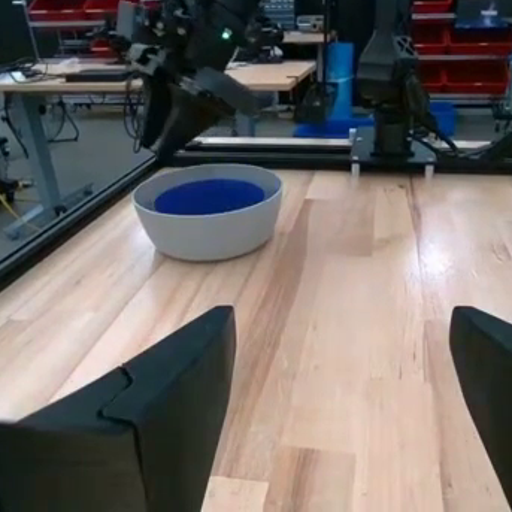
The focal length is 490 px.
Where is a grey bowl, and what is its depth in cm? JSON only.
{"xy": [208, 230], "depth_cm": 47.5}
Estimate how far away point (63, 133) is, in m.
4.287
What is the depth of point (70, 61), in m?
2.657
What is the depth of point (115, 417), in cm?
6.1
